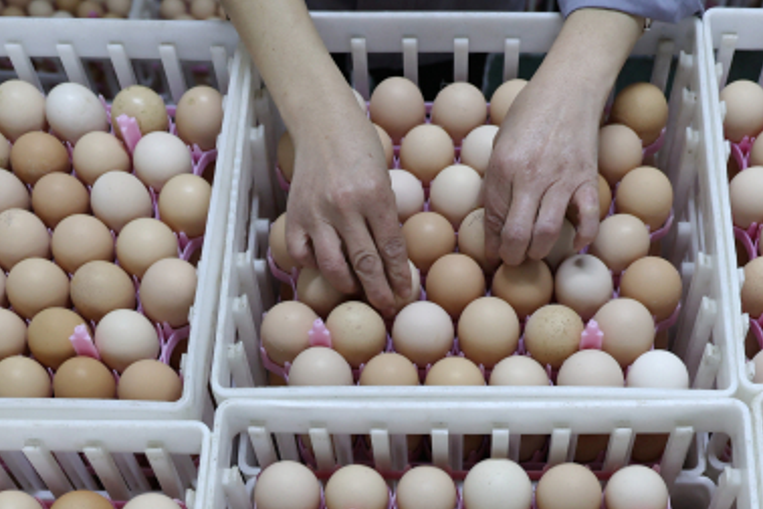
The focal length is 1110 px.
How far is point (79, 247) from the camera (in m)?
0.766
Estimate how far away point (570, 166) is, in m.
0.712
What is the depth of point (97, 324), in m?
0.747
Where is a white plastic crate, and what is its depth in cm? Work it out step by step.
Pixel: (463, 41)
Edge pixels: (233, 219), (705, 186)
Apparent size = sqrt((705 - 233)^2 + (219 - 186)^2) = 473 px
True size: about 35.3 cm
Depth = focal length * true size / apparent size = 1110 * 35.3 / 473 = 82.8 cm
